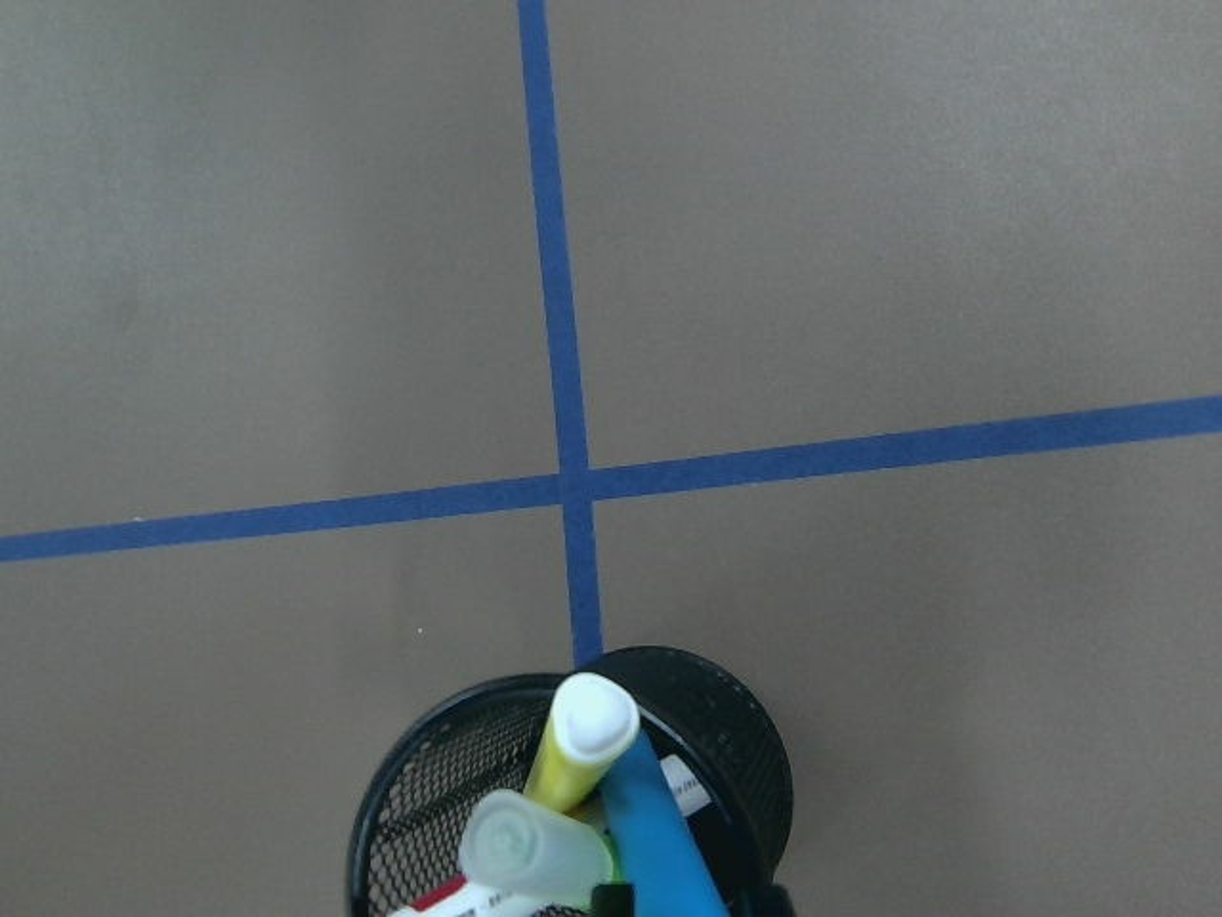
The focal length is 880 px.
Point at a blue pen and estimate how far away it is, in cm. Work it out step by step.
Position in the image: (659, 854)
Opposite edges: (619, 853), (685, 823)
Apparent span = sqrt((685 - 619)^2 + (853 - 823)^2) = 72 px
Actual span ≈ 1.3 cm
Distance = focal length * actual span / apparent span = 880 * 1.3 / 72 = 15.9 cm
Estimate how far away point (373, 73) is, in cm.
32.0
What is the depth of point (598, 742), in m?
0.15
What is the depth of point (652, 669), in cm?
24.5
